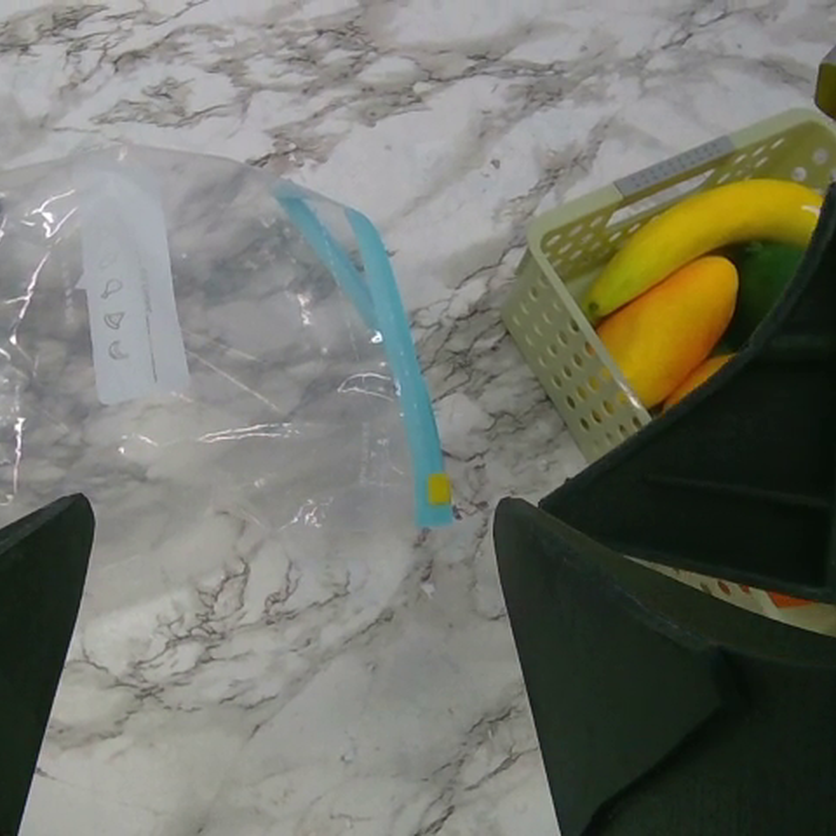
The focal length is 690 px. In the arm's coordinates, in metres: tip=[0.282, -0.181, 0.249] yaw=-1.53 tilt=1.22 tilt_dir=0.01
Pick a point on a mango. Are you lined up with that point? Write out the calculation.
Mango: at (667, 331)
Going straight down, the gripper lands at: (276, 607)
Offset right in the picture: about 0.205 m
Offset up in the picture: about 0.137 m
Picture right, in the arm's axes = (cos(yaw), sin(yaw)) = (cos(-1.53), sin(-1.53)) = (0.041, -0.999)
Picture up, in the arm's axes = (-sin(yaw), cos(yaw)) = (0.999, 0.041)
Move = offset right * picture right + offset up * picture up = 0.205 * (0.041, -0.999) + 0.137 * (0.999, 0.041) = (0.145, -0.199) m
Target = tip + move = (0.282, -0.181) + (0.145, -0.199) = (0.427, -0.380) m
Distance to move = sqrt(0.145^2 + (-0.199)^2) = 0.246 m
Lined up (within 0.02 m)? 0.246 >= 0.02, so no
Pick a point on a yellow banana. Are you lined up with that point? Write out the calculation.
Yellow banana: at (772, 209)
Going straight down, the gripper lands at: (276, 607)
Offset right in the picture: about 0.275 m
Offset up in the picture: about 0.211 m
Picture right, in the arm's axes = (cos(yaw), sin(yaw)) = (cos(-1.53), sin(-1.53)) = (0.041, -0.999)
Picture up, in the arm's axes = (-sin(yaw), cos(yaw)) = (0.999, 0.041)
Move = offset right * picture right + offset up * picture up = 0.275 * (0.041, -0.999) + 0.211 * (0.999, 0.041) = (0.222, -0.266) m
Target = tip + move = (0.282, -0.181) + (0.222, -0.266) = (0.504, -0.447) m
Distance to move = sqrt(0.222^2 + (-0.266)^2) = 0.346 m
Lined up (within 0.02 m)? 0.346 >= 0.02, so no
